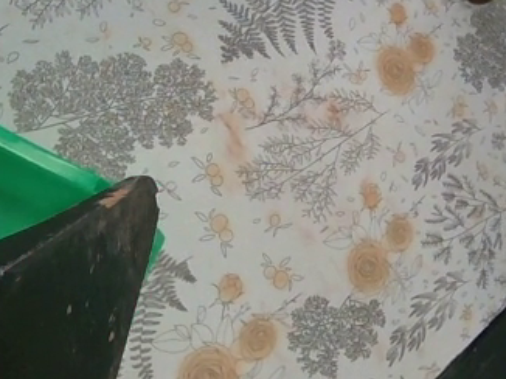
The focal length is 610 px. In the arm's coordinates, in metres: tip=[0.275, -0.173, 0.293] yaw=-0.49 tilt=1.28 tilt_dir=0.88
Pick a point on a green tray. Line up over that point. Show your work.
Green tray: pixel (34, 185)
Where the gripper would land: (80, 272)
Gap right in the picture ≈ -0.039 m
Gap up in the picture ≈ 0.037 m
Picture right, in the arm's axes = (cos(yaw), sin(yaw)) = (cos(-0.49), sin(-0.49)) = (0.882, -0.471)
Picture up, in the arm's axes = (-sin(yaw), cos(yaw)) = (0.471, 0.882)
Move = gap right × picture right + gap up × picture up = -0.039 × (0.882, -0.471) + 0.037 × (0.471, 0.882) = (-0.017, 0.051) m
Goal = tip + move = (0.275, -0.173) + (-0.017, 0.051) = (0.258, -0.122) m
Distance to move = √((-0.017)² + 0.051²) = 0.054 m
Already lined up (within 0.02 m)? 0.054 ≥ 0.02, so no
